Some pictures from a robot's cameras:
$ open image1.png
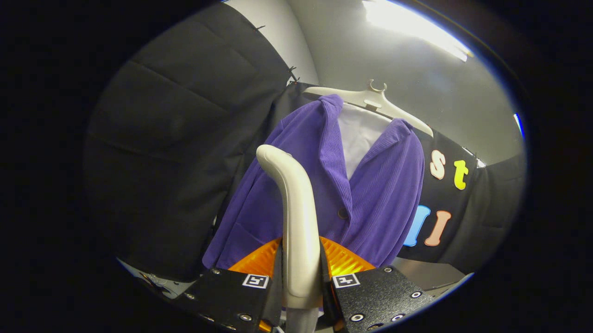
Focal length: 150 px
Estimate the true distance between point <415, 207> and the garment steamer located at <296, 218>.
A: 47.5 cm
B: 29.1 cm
B
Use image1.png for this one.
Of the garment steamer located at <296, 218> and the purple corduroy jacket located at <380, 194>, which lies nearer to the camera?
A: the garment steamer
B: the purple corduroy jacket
A
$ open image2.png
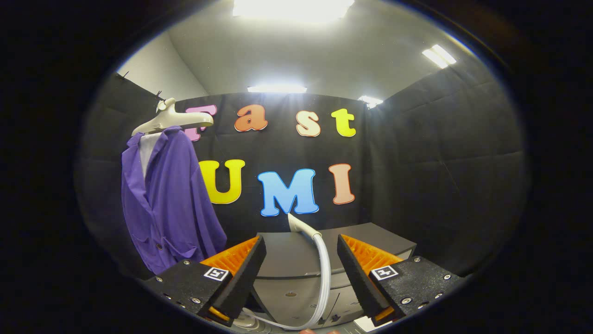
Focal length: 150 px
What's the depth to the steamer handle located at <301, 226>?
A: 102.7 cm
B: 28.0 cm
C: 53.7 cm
C
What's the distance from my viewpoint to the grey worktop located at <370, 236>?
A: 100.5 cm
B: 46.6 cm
B
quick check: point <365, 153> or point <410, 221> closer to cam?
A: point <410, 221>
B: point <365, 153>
A
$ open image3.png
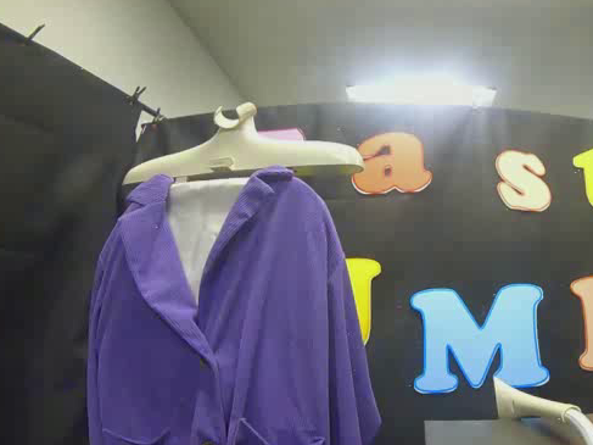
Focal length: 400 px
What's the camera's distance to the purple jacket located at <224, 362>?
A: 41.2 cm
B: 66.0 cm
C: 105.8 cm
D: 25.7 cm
A
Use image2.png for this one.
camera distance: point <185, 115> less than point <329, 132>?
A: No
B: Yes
B
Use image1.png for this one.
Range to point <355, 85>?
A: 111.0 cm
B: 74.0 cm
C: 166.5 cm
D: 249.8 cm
D
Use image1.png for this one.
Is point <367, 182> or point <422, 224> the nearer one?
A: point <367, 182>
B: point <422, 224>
A
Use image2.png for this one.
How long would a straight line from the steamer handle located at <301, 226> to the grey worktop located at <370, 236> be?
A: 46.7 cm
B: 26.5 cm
B
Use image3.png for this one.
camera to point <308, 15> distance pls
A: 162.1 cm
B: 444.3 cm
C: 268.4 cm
C
